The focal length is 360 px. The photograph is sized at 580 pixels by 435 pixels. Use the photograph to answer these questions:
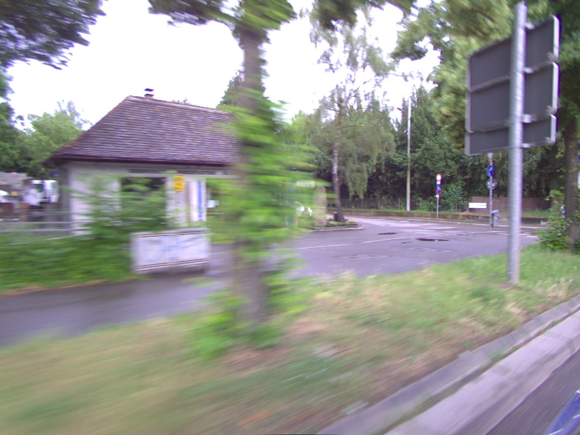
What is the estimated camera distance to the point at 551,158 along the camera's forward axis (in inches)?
1149

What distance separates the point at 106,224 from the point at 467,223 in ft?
89.6

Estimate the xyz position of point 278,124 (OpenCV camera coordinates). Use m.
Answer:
(-0.10, -0.79, 3.15)

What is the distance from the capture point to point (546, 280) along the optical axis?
20.2ft

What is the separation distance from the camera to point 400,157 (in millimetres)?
33937

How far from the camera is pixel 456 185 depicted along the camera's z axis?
3041 cm

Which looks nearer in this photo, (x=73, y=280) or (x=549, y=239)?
(x=73, y=280)

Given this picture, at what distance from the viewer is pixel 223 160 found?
51.1ft

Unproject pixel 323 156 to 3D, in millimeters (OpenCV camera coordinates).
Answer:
(3759, -6411, 39313)

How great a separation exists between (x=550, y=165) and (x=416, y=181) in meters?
10.8

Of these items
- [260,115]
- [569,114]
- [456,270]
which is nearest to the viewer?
[260,115]

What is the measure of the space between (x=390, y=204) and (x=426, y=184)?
4.27 metres

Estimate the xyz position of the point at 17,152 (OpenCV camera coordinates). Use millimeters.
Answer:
(-45301, -10529, 61144)

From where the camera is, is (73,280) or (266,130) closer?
(266,130)

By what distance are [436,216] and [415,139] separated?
23.6ft

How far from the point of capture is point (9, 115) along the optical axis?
50.3 m

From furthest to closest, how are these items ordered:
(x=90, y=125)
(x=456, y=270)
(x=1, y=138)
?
(x=1, y=138) > (x=90, y=125) > (x=456, y=270)

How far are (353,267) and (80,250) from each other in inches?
207

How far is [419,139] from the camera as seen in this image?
32852 millimetres

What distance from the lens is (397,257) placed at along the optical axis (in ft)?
31.0

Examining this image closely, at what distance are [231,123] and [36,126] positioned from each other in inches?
2736

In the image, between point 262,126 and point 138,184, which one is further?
point 138,184

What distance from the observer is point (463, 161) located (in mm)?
30476
